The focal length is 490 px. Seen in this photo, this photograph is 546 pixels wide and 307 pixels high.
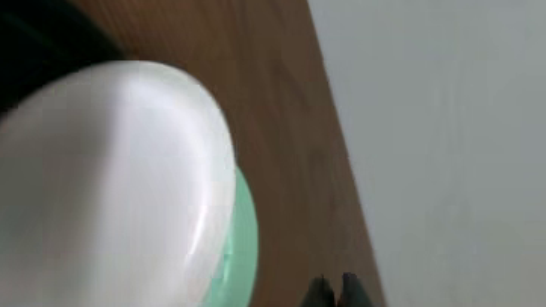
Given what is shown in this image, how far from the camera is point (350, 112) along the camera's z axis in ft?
2.013

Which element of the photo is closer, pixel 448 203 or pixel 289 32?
pixel 289 32

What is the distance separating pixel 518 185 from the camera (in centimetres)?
59.1

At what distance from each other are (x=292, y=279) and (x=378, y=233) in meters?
0.231

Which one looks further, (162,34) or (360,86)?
(360,86)

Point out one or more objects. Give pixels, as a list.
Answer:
- white plate (76,230)
- mint plate (235,275)

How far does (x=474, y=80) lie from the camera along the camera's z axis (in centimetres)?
51.5

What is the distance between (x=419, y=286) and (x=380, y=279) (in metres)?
0.068

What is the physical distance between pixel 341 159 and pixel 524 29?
1.002 ft

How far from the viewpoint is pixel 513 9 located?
449mm

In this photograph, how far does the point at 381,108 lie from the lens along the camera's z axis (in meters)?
0.589

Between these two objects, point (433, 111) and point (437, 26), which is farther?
point (433, 111)

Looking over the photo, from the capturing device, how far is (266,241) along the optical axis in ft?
1.692

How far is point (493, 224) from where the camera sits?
2.139ft

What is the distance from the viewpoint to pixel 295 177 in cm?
56.4

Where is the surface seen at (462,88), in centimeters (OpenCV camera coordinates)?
(21.2, -7.3, 52.8)

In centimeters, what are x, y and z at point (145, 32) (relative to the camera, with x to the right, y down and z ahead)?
(-8.6, -8.3, 34.5)

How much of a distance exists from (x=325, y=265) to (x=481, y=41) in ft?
1.144
